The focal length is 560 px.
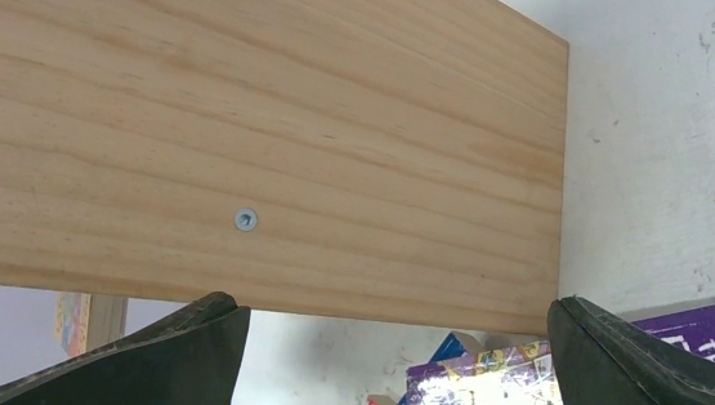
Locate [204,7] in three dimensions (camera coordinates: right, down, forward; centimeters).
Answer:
(-6.3, -8.1, 24.4)

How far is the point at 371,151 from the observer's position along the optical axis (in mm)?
280

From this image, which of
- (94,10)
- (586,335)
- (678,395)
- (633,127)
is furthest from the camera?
(633,127)

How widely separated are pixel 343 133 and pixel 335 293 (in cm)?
7.6

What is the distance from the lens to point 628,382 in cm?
9.4

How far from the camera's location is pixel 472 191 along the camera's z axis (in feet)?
1.028

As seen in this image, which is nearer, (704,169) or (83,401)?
(83,401)

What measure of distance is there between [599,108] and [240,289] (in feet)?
0.819

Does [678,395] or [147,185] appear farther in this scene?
[147,185]

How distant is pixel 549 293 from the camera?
1.113ft

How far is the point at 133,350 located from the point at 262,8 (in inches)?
7.60

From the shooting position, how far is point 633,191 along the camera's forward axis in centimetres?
31.3

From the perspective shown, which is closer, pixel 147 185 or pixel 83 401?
pixel 83 401

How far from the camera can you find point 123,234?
0.216 metres

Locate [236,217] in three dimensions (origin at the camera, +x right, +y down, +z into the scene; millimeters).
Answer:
(-50, 6, 239)

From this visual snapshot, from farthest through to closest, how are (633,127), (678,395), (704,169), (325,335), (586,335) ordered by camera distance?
(325,335)
(633,127)
(704,169)
(586,335)
(678,395)

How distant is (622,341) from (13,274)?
0.191 m

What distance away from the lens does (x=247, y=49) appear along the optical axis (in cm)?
25.2

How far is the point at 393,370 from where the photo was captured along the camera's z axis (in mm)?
471

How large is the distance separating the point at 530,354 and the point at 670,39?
199 mm

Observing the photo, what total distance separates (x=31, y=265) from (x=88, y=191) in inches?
1.24

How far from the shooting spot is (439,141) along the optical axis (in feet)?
1.001

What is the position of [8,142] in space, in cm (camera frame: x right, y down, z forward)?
(-11.8, -2.0, 20.1)
